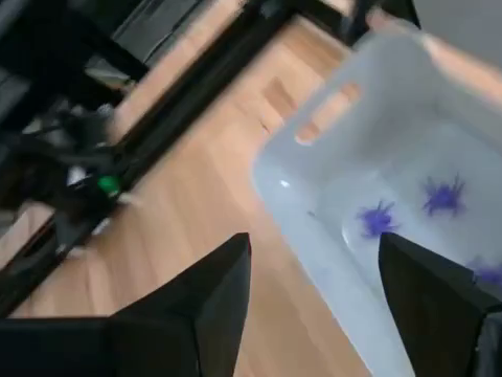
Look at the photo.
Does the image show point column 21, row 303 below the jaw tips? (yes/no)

yes

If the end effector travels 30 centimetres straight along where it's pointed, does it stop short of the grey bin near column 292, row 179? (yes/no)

no

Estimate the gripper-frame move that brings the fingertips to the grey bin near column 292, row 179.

0.8 centimetres to the left; 2.4 centimetres down; 13.4 centimetres forward

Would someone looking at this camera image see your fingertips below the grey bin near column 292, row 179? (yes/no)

yes

